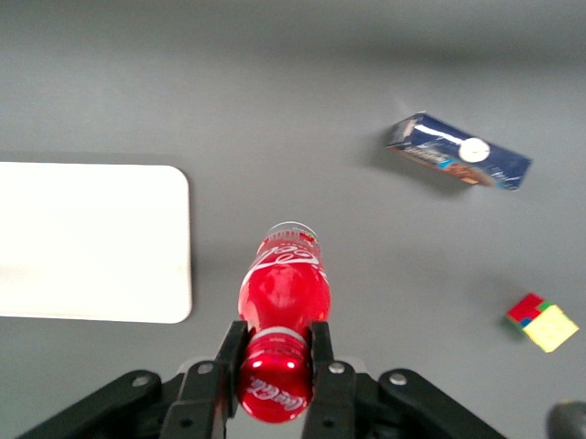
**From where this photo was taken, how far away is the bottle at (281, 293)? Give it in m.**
0.165 metres

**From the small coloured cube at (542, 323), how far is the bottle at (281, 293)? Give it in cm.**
53.7 centimetres

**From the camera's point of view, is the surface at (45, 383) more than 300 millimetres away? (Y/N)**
Y

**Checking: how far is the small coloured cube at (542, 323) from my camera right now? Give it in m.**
0.527 metres

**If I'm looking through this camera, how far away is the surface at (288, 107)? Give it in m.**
0.547 metres

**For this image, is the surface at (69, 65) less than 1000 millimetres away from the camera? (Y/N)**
Y

